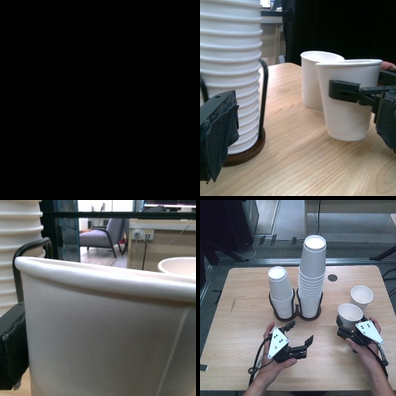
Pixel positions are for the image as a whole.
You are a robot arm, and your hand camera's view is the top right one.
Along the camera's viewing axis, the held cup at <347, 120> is 25 centimetres out.
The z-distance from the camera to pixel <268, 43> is 188 centimetres.
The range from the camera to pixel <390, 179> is 24 centimetres.
